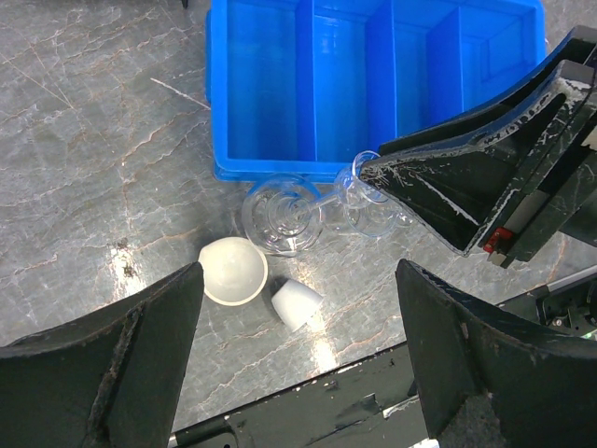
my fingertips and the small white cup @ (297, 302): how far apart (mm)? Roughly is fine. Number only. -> 204
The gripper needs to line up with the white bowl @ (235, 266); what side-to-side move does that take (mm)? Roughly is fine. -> 63 left
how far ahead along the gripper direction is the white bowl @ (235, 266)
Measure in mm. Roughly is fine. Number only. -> 112
